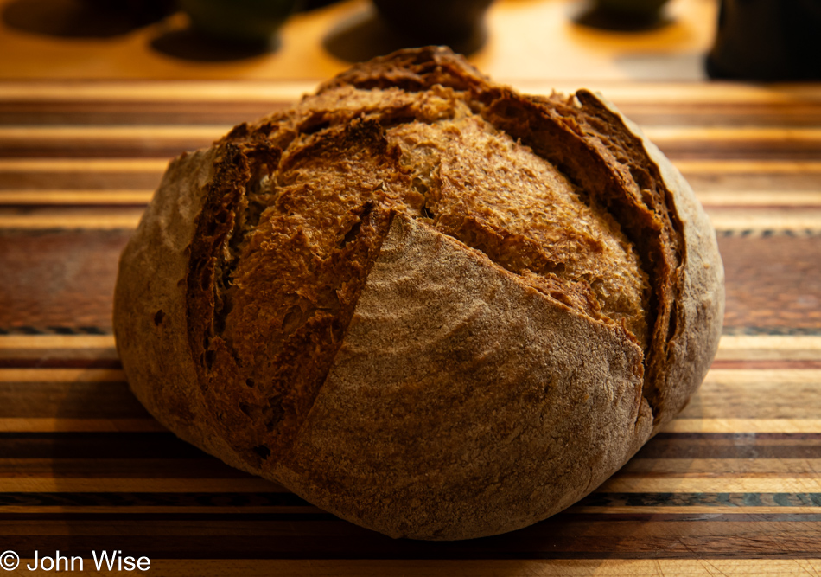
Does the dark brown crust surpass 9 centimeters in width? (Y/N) Y.
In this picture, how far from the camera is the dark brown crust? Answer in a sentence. Looking through the camera, the dark brown crust is about 40.4 centimeters away.
